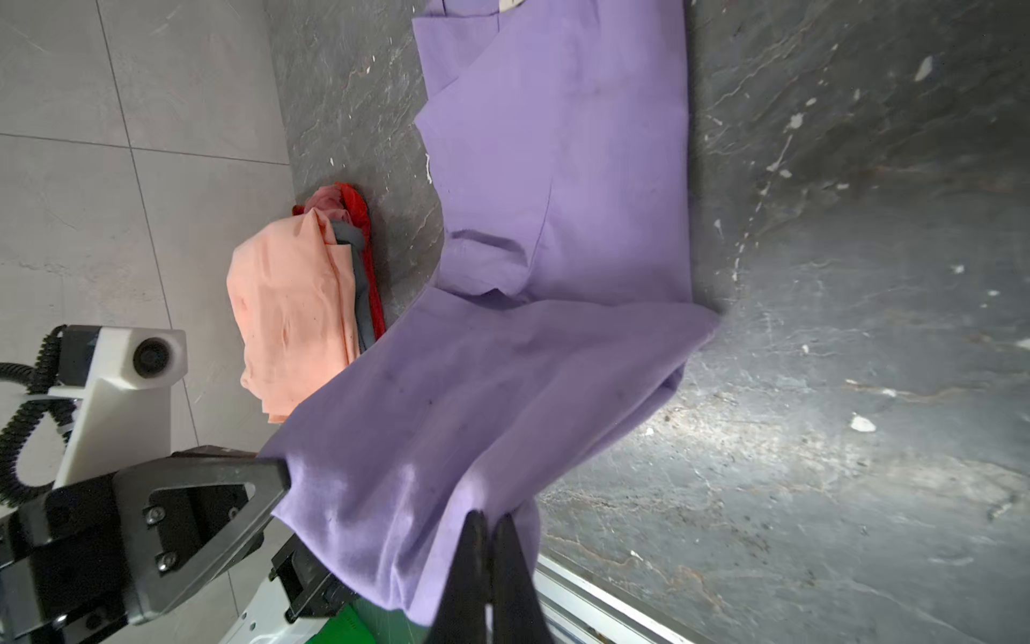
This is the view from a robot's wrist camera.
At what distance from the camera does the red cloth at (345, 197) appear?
0.420 metres
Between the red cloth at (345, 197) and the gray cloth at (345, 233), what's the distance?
0.063 metres
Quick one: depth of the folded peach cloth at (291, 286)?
0.411 metres
